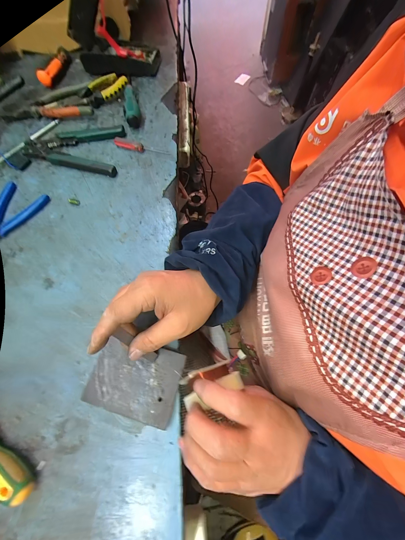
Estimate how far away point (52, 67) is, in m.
0.460
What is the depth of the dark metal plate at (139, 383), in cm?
25.4
